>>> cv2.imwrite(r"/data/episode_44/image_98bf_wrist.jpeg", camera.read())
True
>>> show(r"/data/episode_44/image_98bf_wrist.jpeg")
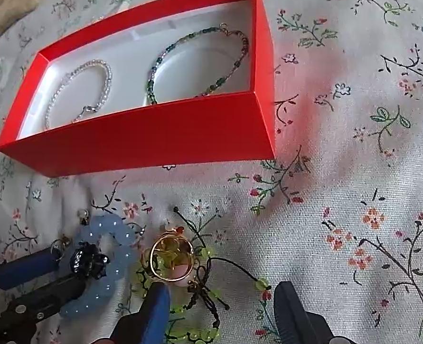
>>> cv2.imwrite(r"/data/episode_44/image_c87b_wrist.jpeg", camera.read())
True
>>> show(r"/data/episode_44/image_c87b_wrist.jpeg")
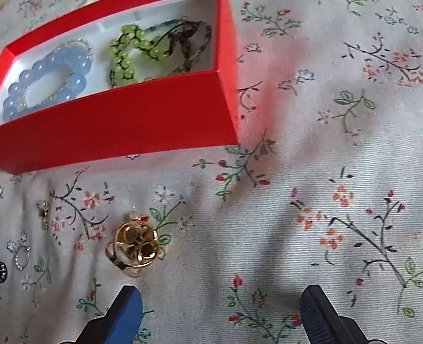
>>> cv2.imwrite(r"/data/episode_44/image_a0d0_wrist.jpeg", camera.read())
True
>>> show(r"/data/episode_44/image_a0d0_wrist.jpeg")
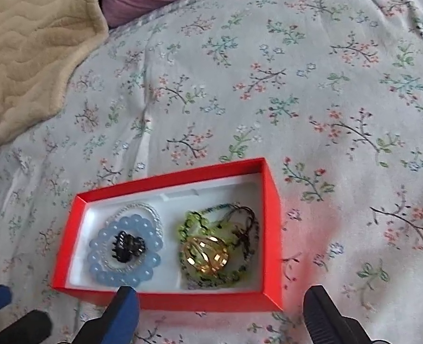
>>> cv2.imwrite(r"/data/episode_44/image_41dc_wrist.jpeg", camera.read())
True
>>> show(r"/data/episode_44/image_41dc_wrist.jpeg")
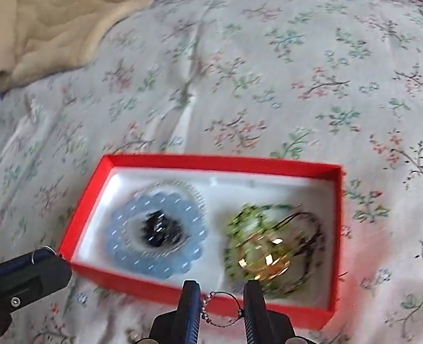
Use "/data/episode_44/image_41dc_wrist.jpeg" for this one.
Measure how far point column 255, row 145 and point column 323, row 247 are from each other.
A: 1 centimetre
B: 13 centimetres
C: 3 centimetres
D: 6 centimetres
B

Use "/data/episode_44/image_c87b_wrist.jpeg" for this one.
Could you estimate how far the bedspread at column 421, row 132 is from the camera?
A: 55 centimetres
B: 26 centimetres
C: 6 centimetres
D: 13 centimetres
D

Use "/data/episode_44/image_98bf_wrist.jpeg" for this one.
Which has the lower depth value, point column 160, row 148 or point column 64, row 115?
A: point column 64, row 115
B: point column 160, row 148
B

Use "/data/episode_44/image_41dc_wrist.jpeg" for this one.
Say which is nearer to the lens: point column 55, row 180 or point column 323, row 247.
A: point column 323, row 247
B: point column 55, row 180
A

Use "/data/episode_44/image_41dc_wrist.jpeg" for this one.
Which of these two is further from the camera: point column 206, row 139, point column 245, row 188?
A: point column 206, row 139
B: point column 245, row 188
A

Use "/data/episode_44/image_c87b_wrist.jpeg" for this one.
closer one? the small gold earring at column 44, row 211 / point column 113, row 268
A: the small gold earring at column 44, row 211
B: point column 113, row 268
B

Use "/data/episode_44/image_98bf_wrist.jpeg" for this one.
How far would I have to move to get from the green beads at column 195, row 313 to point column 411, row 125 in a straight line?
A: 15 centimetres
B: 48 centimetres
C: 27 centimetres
A

